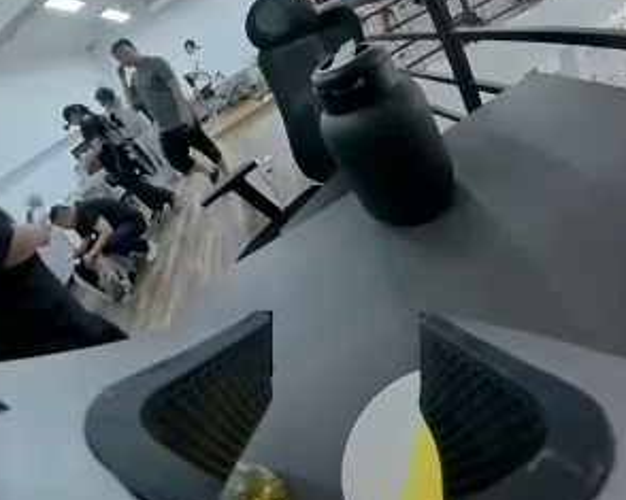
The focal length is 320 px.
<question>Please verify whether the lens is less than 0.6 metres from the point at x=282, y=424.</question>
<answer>Yes.</answer>
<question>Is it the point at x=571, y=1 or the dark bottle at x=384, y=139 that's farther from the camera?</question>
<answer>The point at x=571, y=1 is further away.</answer>
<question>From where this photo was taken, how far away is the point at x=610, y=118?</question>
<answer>0.280 metres or so.</answer>
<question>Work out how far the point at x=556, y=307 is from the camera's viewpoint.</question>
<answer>Estimated at 0.228 metres.</answer>
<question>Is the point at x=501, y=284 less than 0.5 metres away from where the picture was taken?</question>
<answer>Yes.</answer>
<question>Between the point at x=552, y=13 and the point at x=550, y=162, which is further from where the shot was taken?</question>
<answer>It's the point at x=552, y=13.</answer>
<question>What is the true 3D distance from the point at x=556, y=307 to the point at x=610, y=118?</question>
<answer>Somewhere around 0.269 metres.</answer>
